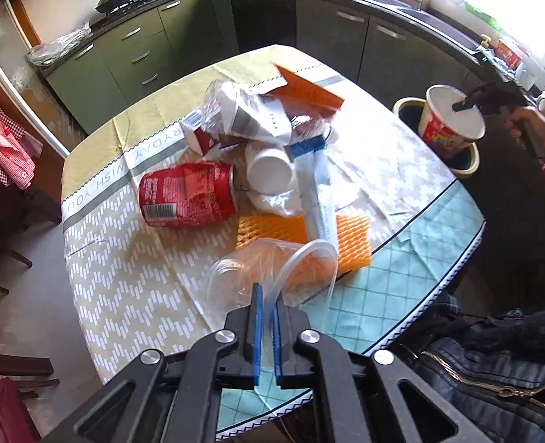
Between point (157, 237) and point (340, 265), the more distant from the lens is point (157, 237).
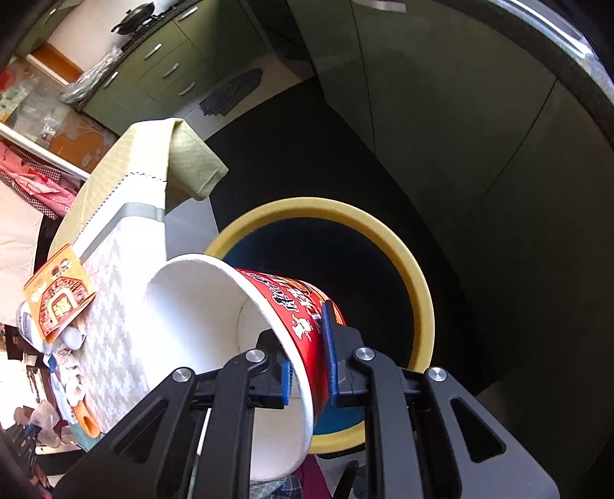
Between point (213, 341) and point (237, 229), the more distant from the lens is point (237, 229).
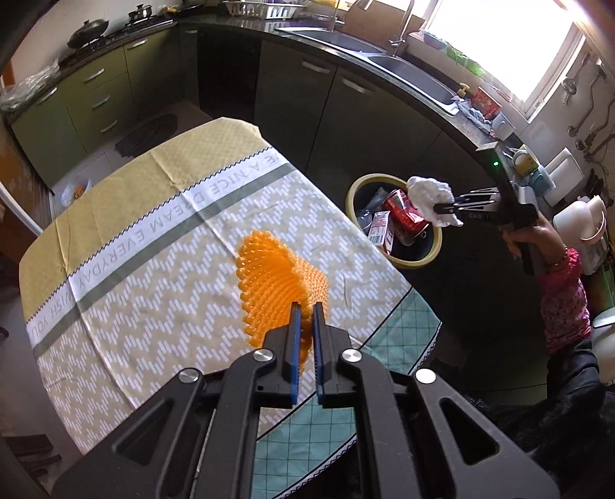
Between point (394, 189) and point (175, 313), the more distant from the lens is point (394, 189).
